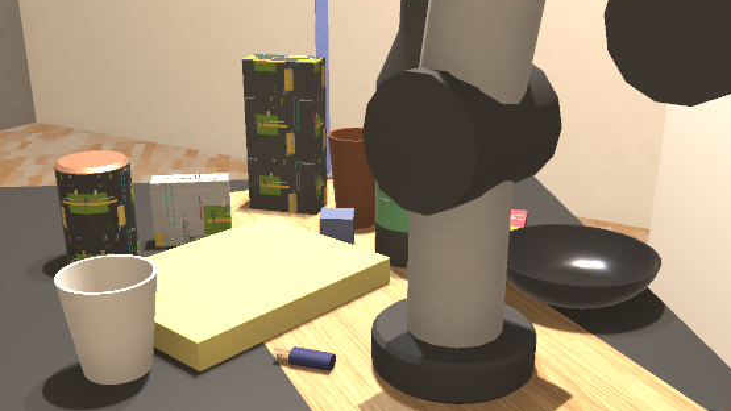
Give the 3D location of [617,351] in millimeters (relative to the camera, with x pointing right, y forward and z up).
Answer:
(212, 697, -123)

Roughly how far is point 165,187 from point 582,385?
48.8cm

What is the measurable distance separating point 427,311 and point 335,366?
9.7 cm

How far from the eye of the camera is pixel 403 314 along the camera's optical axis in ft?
2.243

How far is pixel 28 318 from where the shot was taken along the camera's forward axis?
2.469ft

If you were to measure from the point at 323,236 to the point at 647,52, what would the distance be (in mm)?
441

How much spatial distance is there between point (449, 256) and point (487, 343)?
82mm

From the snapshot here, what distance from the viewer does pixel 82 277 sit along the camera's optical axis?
665 mm

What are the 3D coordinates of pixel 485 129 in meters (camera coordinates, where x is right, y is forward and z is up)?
(0.079, 0.550, 0.049)

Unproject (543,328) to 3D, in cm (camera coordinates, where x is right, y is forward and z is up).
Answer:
(15.8, 73.5, -10.9)

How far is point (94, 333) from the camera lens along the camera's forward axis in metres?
0.622

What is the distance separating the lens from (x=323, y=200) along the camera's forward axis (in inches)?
40.89

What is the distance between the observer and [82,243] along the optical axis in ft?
2.761

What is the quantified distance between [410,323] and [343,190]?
0.332m

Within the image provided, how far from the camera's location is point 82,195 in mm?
824

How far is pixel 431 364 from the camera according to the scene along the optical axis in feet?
2.000

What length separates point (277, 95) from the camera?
0.983 metres
